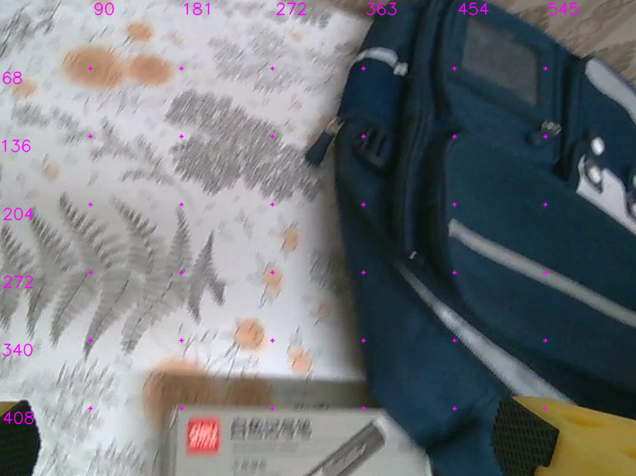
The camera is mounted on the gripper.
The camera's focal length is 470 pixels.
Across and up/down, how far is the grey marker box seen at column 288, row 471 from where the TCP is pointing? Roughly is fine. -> The move is 1 cm right and 13 cm down.
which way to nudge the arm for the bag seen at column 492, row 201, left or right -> The answer is right.
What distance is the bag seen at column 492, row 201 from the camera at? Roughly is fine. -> Depth: 31 cm.
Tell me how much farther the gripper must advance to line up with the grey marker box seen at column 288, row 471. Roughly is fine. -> Around 9 cm to go.
